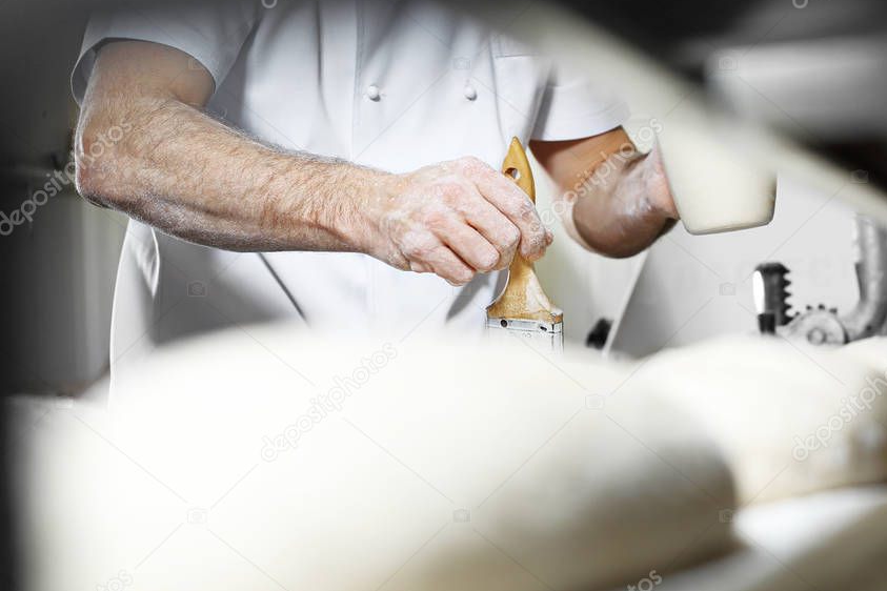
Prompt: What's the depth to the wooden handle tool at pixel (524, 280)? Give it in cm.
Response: 112.7 centimetres.

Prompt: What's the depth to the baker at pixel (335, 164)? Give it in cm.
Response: 113.6 centimetres.

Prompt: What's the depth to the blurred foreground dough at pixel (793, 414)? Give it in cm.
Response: 109.2 centimetres.

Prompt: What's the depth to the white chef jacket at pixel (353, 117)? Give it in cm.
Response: 117.1 centimetres.

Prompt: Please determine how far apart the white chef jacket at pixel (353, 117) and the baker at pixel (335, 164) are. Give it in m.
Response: 0.053 metres.

